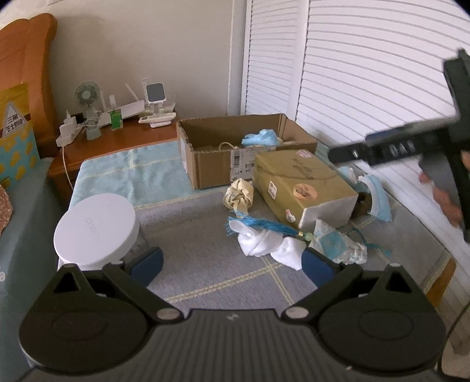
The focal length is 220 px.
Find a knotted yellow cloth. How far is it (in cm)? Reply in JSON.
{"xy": [238, 195], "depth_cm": 30.2}
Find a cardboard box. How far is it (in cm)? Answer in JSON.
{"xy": [209, 166], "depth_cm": 31.9}
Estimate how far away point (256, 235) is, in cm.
23.1
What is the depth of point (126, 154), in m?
0.433
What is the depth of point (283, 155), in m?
0.319
